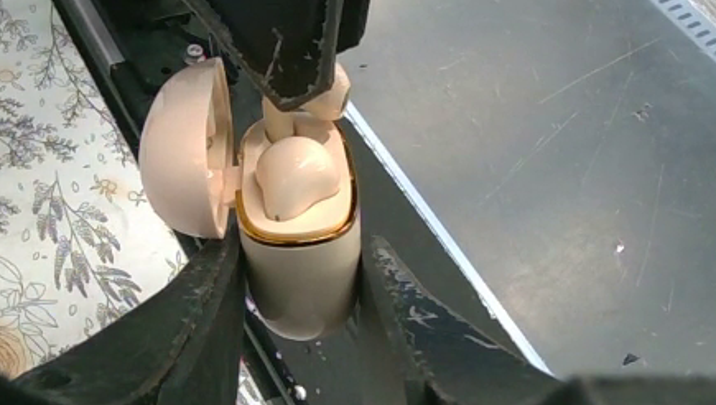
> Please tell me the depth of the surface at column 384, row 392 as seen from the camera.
About 8.3 cm from the camera.
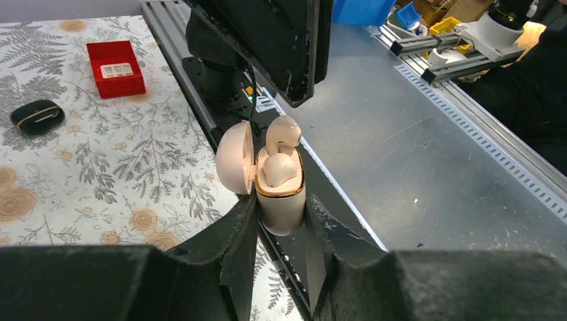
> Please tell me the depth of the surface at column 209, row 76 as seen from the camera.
About 43.7 cm from the camera.
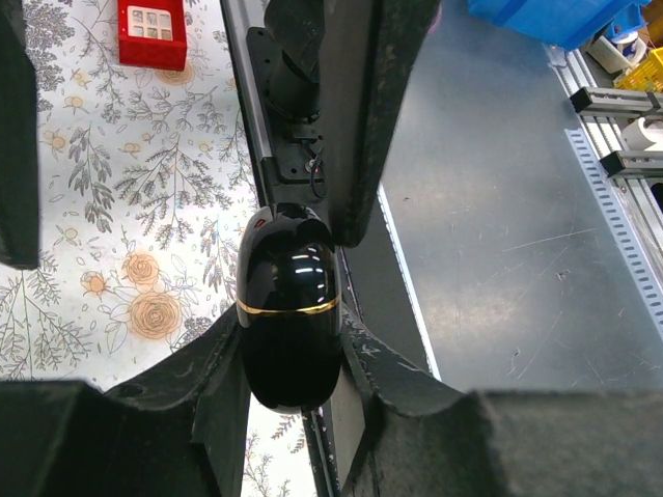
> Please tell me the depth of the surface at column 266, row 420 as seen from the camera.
About 36.0 cm from the camera.
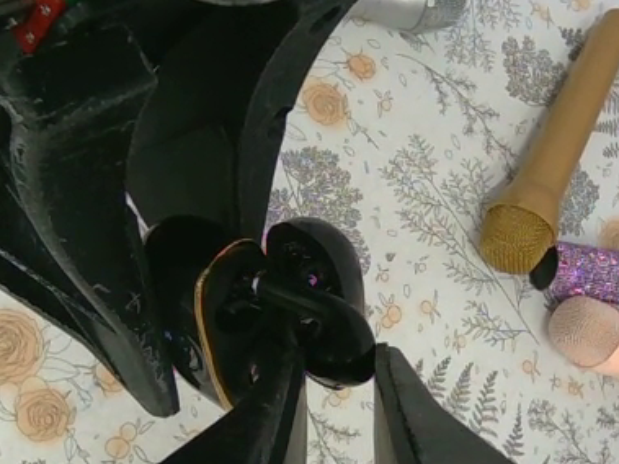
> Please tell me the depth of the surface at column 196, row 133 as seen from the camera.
About 16.3 cm from the camera.
